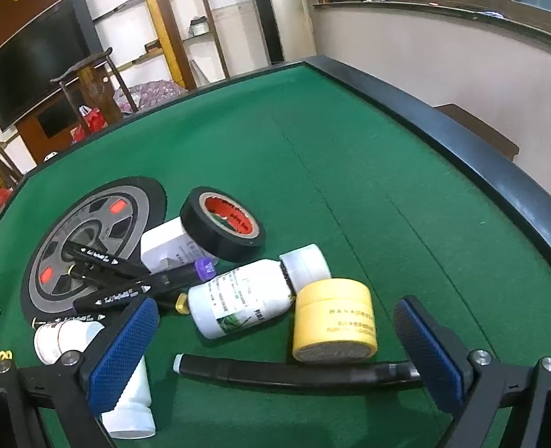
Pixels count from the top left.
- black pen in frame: yes
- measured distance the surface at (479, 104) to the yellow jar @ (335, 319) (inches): 42
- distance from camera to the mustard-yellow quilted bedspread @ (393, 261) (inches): no mustard-yellow quilted bedspread in this image
